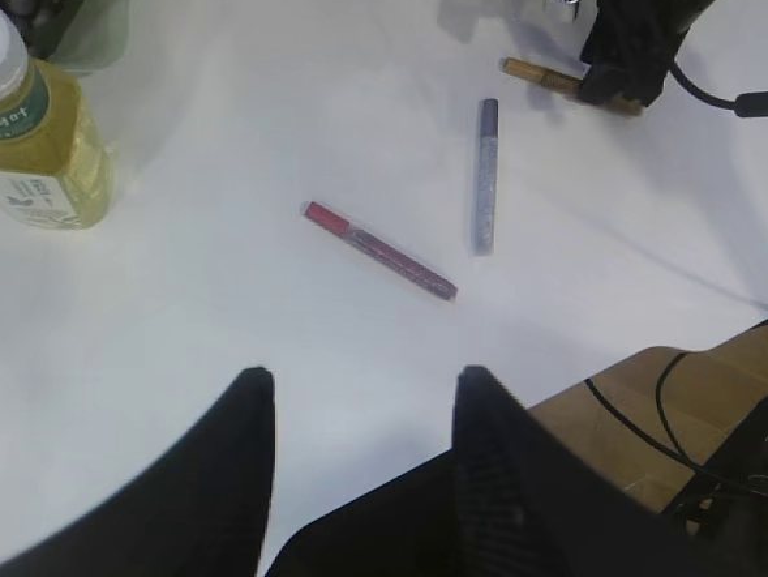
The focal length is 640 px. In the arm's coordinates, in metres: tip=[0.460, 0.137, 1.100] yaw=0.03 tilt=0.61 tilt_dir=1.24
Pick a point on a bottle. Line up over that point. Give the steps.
Bottle: at (24, 145)
Where the gripper would land: (243, 379)
Error right in the image: about -0.117 m
Error up in the image: about 0.112 m
Image right, in the arm's axes = (cos(yaw), sin(yaw)) = (cos(0.03), sin(0.03)) = (1.000, 0.030)
Image up, in the arm's axes = (-sin(yaw), cos(yaw)) = (-0.030, 1.000)
Move = error right * image right + error up * image up = -0.117 * (1.000, 0.030) + 0.112 * (-0.030, 1.000) = (-0.120, 0.108) m
Goal = tip + move = (0.460, 0.137) + (-0.120, 0.108) = (0.340, 0.245) m
Distance to move = sqrt((-0.120)^2 + 0.108^2) = 0.161 m
Lined up before the move (within 0.02 m)? 0.161 >= 0.02, so no
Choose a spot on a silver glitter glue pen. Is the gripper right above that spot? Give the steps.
Silver glitter glue pen: at (488, 149)
Where the gripper would land: (243, 379)
Error right in the image: about 0.188 m
Error up in the image: about 0.181 m
Image right, in the arm's axes = (cos(yaw), sin(yaw)) = (cos(0.03), sin(0.03)) = (1.000, 0.030)
Image up, in the arm's axes = (-sin(yaw), cos(yaw)) = (-0.030, 1.000)
Move = error right * image right + error up * image up = 0.188 * (1.000, 0.030) + 0.181 * (-0.030, 1.000) = (0.183, 0.187) m
Goal = tip + move = (0.460, 0.137) + (0.183, 0.187) = (0.643, 0.324) m
Distance to move = sqrt(0.183^2 + 0.187^2) = 0.262 m
Lined up (within 0.02 m)? 0.262 >= 0.02, so no
